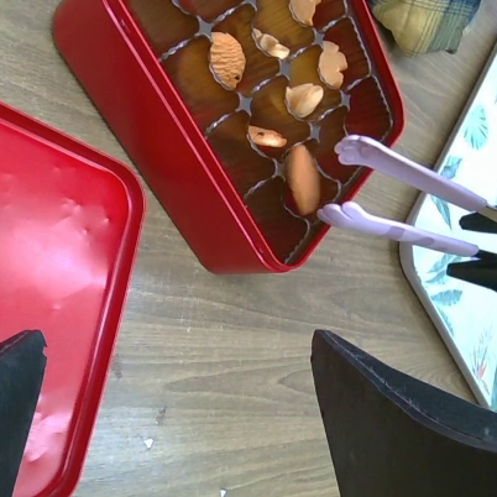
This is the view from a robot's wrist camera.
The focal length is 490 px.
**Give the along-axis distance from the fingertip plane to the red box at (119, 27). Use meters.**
0.144 m.

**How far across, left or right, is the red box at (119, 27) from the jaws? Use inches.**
1.1 in to the left.

